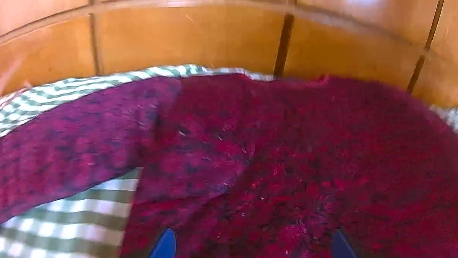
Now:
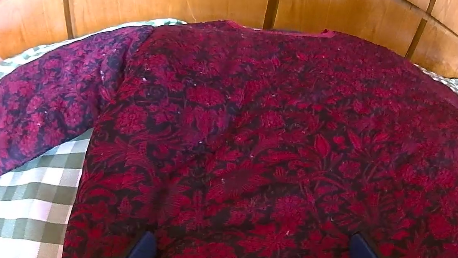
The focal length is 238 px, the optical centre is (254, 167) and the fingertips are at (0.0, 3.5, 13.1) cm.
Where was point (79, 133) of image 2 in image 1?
[126, 172]
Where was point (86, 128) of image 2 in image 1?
[131, 169]
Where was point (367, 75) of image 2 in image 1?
[356, 123]
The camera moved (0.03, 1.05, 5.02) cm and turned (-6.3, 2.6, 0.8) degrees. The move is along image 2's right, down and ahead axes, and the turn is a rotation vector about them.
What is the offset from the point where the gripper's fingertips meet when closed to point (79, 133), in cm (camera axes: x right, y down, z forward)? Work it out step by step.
Same point in image 1: (126, 172)
Lens distortion: too large to triangulate
Estimated depth ≈ 13.7 cm
Right of the camera ≈ -12.7 cm
Down from the camera ≈ -2.5 cm
Offset = (right, down, depth) − fingertips = (-12.7, -2.5, 13.7) − (0.0, 3.5, 13.1) = (-12.7, -6.0, 0.6) cm
If I closed now, would that point be between the fingertips? no
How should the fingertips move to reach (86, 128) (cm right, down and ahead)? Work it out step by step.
Same point in image 1: (131, 169)
Lens distortion: too large to triangulate
Estimated depth ≈ 14.0 cm
Right of the camera ≈ -12.3 cm
Down from the camera ≈ -2.9 cm
Offset = (right, down, depth) − fingertips = (-12.3, -2.9, 14.0) − (0.0, 3.5, 13.1) = (-12.3, -6.4, 0.9) cm
If I closed now, would that point be between the fingertips? no
